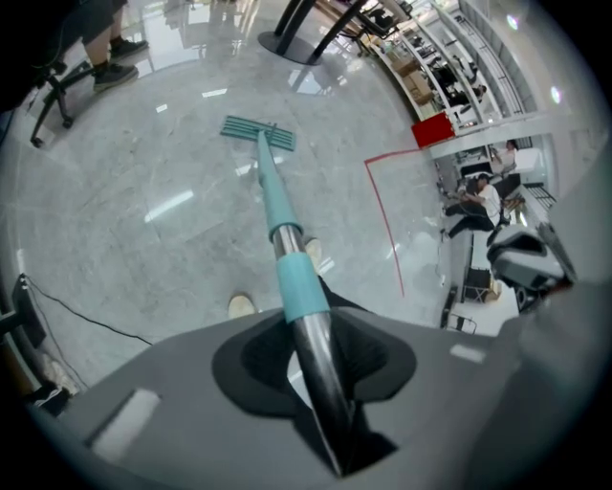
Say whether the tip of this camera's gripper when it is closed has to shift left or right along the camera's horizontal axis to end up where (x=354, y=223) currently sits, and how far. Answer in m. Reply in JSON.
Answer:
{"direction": "right", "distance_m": 0.271}

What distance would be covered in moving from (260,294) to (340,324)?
22.23 inches

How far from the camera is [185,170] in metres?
0.42

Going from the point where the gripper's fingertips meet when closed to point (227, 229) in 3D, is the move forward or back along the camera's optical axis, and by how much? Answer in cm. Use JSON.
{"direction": "forward", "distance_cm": 39.6}

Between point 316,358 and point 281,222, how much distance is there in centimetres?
9.5

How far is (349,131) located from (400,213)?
0.77 m

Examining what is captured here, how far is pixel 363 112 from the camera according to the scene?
35.40 inches

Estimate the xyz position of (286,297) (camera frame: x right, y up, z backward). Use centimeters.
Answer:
(-1.2, -3.3, -8.3)

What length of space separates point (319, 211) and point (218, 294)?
0.58 m

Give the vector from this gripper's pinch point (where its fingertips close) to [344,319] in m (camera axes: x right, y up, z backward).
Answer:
(0.013, 0.011, 0.038)

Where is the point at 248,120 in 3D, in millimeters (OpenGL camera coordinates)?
(-260, 543, -503)

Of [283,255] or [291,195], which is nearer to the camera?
[283,255]

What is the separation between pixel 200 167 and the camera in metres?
0.44

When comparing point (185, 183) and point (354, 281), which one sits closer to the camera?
point (185, 183)

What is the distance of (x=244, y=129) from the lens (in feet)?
1.62

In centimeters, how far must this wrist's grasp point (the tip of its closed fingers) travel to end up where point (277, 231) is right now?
6.9

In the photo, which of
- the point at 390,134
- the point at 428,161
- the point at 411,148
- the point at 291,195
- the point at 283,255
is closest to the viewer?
the point at 283,255

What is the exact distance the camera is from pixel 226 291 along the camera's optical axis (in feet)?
1.65

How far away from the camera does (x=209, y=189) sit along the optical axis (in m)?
0.47

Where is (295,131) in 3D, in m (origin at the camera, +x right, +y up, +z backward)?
(-0.057, 0.556, -0.622)

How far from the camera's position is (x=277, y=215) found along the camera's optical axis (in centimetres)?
11.8

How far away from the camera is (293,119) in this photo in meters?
0.61

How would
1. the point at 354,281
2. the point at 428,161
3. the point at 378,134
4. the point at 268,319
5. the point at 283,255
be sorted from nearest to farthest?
the point at 268,319
the point at 283,255
the point at 354,281
the point at 378,134
the point at 428,161

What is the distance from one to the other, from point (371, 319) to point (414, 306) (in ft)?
6.14

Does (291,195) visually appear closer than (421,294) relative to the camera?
Yes

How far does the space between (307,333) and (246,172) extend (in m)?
0.62

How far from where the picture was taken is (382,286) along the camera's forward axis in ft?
3.18
